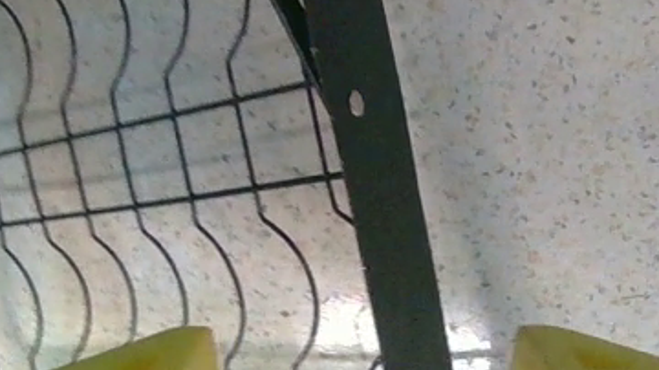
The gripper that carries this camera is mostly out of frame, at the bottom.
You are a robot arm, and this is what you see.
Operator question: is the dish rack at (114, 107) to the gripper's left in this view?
yes
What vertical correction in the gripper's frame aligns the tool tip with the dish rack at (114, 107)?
Move the gripper 0.092 metres down.
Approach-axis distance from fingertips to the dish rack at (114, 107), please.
0.250 metres from the fingertips.
